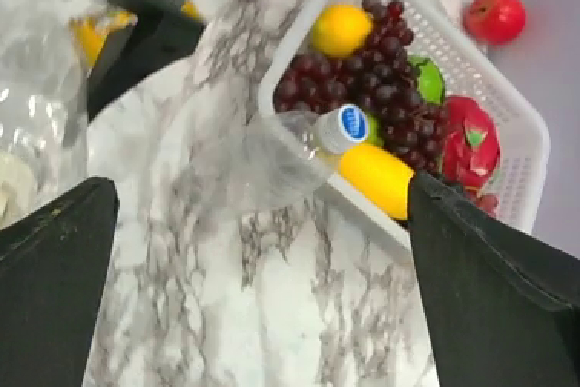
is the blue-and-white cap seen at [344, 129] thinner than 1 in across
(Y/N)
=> N
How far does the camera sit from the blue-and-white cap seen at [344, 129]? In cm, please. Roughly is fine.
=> Looks like 43 cm.
